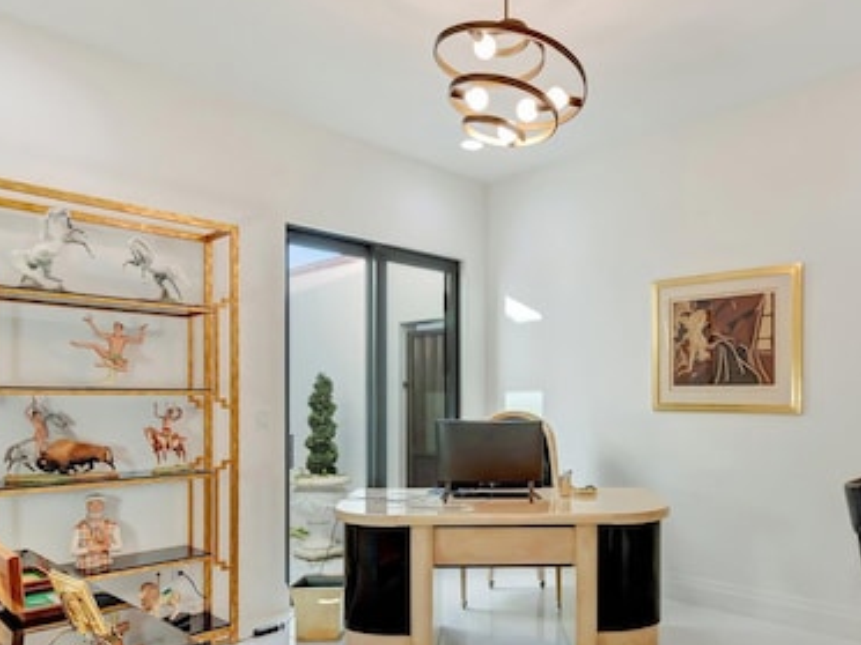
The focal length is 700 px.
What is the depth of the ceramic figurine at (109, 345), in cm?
337.5
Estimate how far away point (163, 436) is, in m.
3.60
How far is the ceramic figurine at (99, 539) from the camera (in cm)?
331.2
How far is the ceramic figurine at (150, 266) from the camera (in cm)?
335.7
